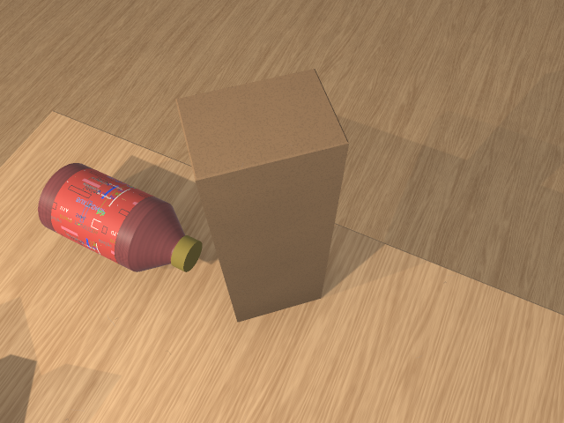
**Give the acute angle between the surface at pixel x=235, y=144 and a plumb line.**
approx. 90 deg

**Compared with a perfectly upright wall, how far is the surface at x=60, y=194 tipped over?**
approx. 71 deg

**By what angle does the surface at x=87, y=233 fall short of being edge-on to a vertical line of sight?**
approx. 33 deg

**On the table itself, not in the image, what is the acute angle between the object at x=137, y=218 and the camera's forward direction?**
approx. 63 deg

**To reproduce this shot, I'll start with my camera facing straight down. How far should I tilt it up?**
approx. 30 deg

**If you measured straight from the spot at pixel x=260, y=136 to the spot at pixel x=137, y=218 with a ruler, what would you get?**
approx. 0.201m

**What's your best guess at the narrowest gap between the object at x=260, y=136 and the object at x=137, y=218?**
approx. 0.019m

